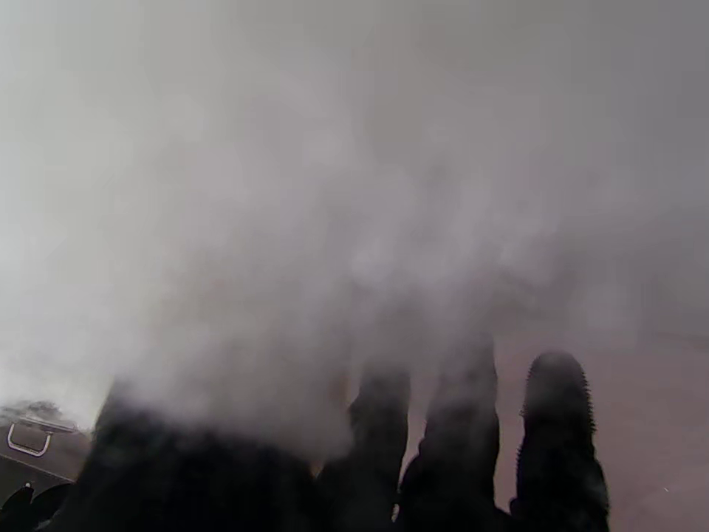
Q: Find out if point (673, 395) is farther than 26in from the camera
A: no
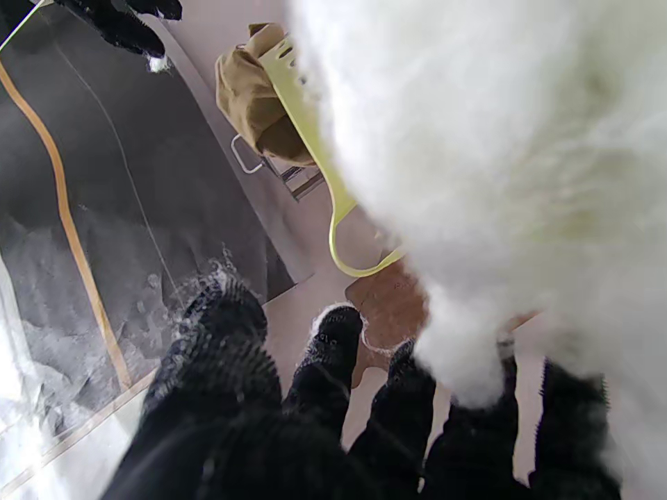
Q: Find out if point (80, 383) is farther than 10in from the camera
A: yes
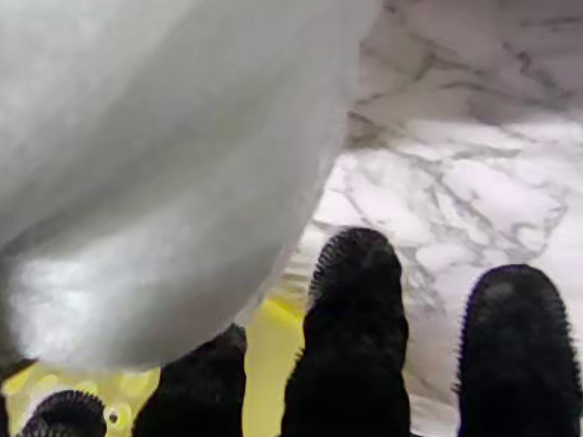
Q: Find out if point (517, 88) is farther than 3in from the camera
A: yes
